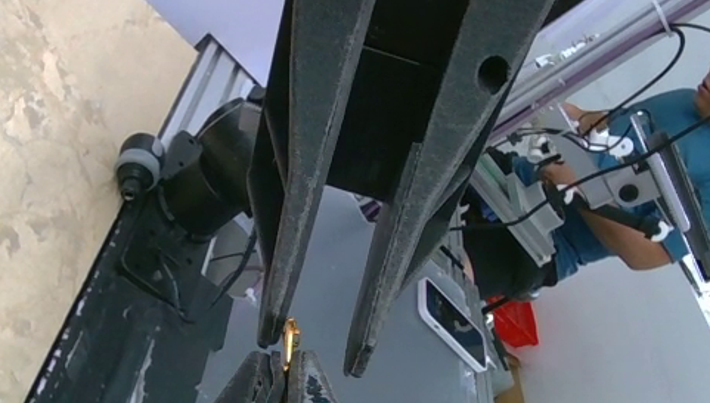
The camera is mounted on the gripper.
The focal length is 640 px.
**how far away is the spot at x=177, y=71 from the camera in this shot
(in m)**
It's roughly 0.702 m from the lens.

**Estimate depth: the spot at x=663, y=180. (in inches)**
24.3 in.

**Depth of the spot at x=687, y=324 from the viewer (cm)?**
Somewhere near 263.1 cm.

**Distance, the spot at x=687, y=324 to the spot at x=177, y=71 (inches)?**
Close to 100.8 in.

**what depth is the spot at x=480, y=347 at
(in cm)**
Its depth is about 93.2 cm.

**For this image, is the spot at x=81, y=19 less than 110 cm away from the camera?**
yep

